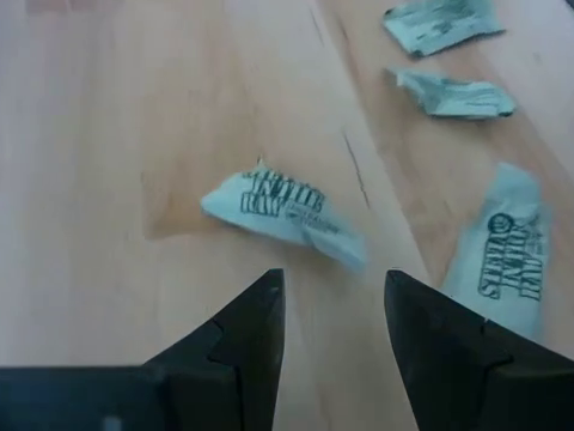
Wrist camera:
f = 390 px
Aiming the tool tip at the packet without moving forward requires 1.4cm left and 1.7cm up.
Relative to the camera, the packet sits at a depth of 11.6cm.
